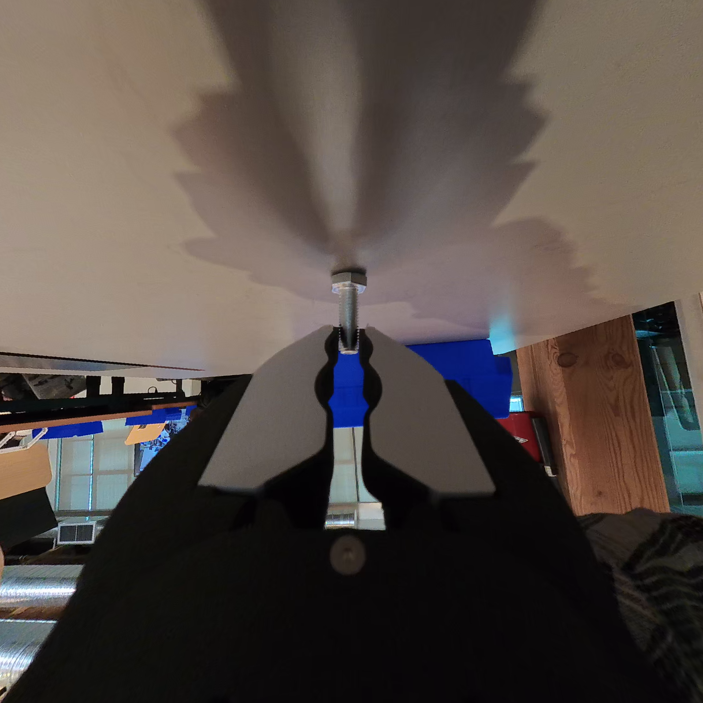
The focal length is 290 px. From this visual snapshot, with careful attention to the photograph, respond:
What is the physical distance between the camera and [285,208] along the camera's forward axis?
90mm

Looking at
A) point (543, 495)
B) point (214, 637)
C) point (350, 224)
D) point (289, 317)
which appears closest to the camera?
point (214, 637)

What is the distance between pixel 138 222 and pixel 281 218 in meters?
0.044

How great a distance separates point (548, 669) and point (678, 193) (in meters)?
0.135

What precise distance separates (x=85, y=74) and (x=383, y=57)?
5.0cm

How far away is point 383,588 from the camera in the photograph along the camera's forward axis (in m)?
0.046

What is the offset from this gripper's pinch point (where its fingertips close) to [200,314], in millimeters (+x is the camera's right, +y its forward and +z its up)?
(-98, 49, 14)

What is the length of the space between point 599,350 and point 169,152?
0.795m

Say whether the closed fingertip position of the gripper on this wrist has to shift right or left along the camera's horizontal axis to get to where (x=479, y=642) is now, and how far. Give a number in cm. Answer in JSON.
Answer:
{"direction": "right", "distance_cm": 1.9}

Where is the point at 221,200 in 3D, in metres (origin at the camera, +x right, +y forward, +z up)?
(-0.037, 0.083, 0.043)

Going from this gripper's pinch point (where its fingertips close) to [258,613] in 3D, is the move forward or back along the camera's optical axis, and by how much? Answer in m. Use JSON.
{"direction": "back", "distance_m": 0.101}

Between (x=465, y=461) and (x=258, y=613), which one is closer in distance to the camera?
(x=258, y=613)

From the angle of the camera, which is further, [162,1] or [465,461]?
[465,461]

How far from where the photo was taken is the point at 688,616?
0.145 metres

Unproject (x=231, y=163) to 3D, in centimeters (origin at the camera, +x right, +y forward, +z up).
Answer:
(-2.9, 7.0, 4.5)

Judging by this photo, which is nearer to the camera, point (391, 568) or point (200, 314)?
point (391, 568)

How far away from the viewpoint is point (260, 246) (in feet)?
0.364

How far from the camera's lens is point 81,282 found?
0.131 meters

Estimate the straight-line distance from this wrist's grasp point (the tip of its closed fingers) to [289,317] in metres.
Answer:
0.086

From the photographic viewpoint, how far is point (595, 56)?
0.052 metres

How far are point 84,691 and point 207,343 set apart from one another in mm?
292

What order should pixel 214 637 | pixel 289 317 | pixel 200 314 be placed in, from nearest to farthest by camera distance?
pixel 214 637
pixel 200 314
pixel 289 317

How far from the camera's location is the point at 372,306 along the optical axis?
200mm

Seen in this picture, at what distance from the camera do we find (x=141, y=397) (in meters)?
2.165

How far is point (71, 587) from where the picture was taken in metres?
3.249

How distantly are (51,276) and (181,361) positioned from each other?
32.3 cm

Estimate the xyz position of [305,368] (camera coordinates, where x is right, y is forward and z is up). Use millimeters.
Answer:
(-15, 98, -6)
